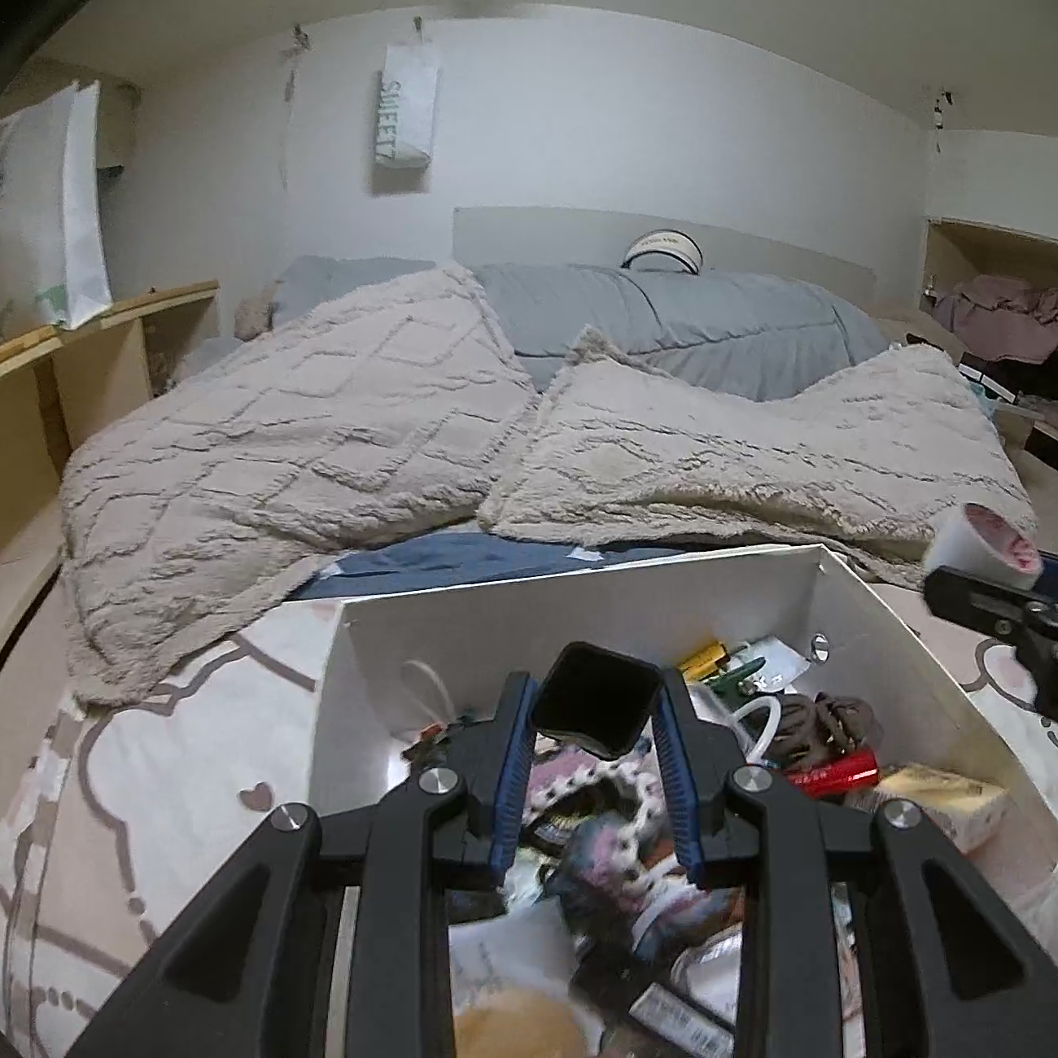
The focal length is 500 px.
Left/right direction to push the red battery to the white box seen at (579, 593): left.
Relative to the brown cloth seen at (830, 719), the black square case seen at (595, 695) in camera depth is closer.
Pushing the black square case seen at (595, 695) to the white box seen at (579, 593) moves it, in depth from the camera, farther
